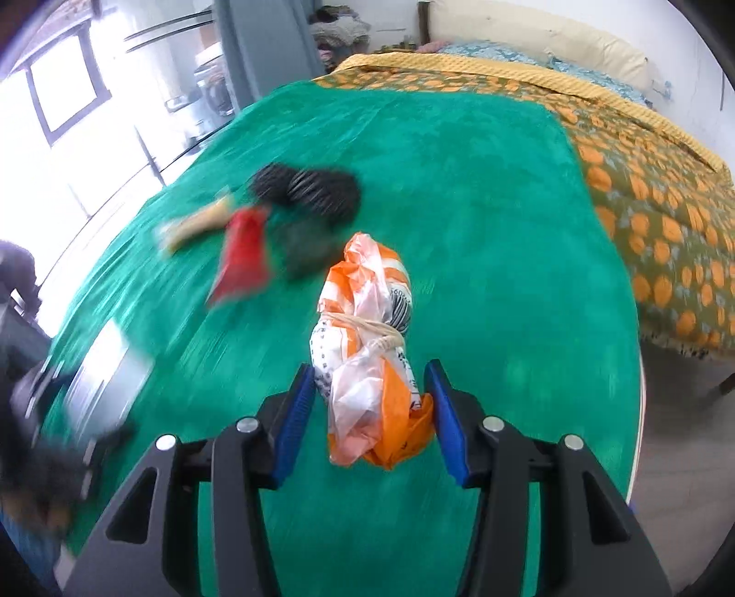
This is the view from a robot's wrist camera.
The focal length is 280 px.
From the lens, the orange-and-white bag at [368, 335] is about 4.4 in away.
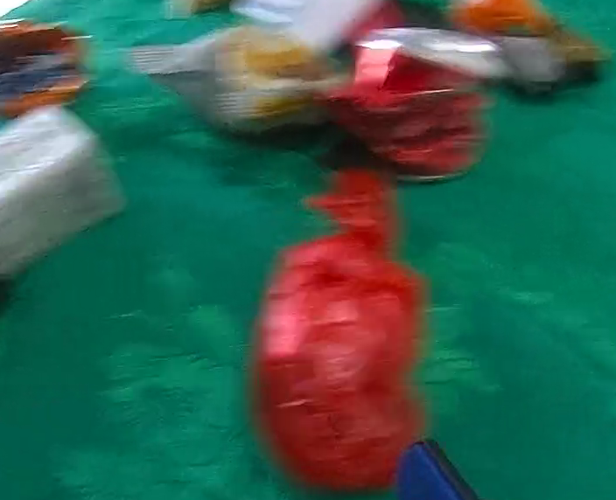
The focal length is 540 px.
From the lens, pixel [381, 159] is about 9.3 in away.
